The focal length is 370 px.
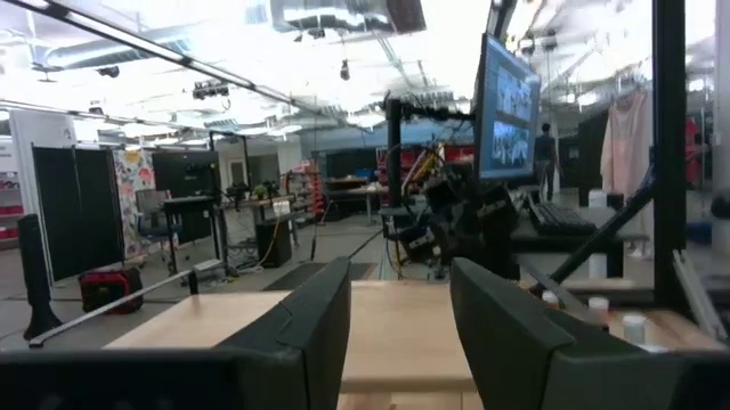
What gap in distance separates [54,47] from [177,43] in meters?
1.404

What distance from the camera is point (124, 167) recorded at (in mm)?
4246

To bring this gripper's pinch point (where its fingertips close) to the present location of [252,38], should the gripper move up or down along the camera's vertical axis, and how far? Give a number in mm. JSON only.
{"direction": "up", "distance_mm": 1954}

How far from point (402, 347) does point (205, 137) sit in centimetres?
530.7

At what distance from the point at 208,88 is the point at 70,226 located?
2288 millimetres

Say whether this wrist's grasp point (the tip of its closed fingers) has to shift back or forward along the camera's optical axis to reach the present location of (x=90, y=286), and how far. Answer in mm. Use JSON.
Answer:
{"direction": "forward", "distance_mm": 3351}

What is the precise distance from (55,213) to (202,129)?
1.922 meters

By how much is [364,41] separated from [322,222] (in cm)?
242.1

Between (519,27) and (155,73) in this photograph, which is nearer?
(519,27)

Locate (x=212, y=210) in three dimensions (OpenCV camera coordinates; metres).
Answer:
(-1.844, 0.016, 4.369)

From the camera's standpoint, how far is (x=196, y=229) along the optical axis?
14.240ft

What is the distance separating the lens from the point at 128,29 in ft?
11.851

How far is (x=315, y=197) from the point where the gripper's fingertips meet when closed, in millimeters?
4876

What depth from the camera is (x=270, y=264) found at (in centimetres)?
410.0

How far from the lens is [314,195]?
492.6 cm

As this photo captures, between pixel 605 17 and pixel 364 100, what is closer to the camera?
pixel 605 17

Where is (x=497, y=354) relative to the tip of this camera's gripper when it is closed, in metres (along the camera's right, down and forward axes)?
(0.016, 0.011, -0.034)

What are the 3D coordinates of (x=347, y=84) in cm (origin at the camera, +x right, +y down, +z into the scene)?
(-27.9, -165.0, 490.9)

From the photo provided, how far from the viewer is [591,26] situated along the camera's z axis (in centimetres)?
417.9

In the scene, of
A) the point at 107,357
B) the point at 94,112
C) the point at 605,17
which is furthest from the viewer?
the point at 94,112

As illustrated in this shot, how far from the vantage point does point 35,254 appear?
3107 millimetres

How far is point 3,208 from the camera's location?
4.158m

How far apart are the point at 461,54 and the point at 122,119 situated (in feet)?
14.609

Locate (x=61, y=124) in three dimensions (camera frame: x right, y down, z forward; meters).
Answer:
(-3.740, -1.025, 4.447)

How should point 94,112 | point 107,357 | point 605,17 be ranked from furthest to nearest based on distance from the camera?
point 94,112 → point 605,17 → point 107,357

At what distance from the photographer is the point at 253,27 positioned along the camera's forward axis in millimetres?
3940

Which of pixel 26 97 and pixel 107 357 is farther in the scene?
pixel 26 97
